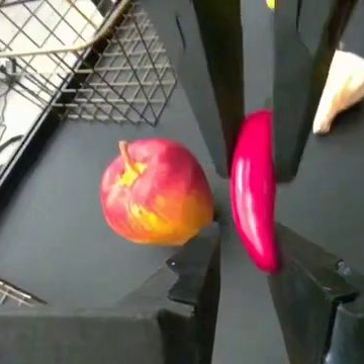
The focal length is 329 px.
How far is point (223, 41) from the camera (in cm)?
10.3
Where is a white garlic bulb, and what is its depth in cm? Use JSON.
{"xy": [338, 85], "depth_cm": 25.6}
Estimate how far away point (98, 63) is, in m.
0.470
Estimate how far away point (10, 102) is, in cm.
241.6
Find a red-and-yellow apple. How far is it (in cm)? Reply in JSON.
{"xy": [158, 192], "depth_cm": 20.7}
